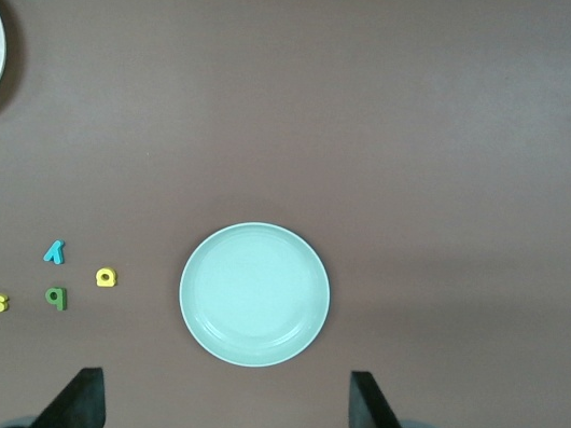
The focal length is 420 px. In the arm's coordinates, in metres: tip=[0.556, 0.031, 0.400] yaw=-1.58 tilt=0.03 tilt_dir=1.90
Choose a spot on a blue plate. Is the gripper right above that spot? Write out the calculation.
Blue plate: at (253, 291)
Spot straight below the gripper: (256, 235)
Gap right in the image ≈ -0.004 m
Gap up in the image ≈ -0.078 m
Image right, in the arm's axes = (cos(yaw), sin(yaw)) = (cos(-1.58), sin(-1.58)) = (-0.009, -1.000)
Image up, in the arm's axes = (-sin(yaw), cos(yaw)) = (1.000, -0.009)
Move = gap right × image right + gap up × image up = -0.004 × (-0.009, -1.000) + (-0.078) × (1.000, -0.009) = (-0.078, 0.005) m
New position = tip + move = (0.556, 0.031) + (-0.078, 0.005) = (0.478, 0.036) m
Distance to move = √((-0.078)² + 0.005²) = 0.078 m
Lined up (within 0.02 m)? 0.078 ≥ 0.02, so no
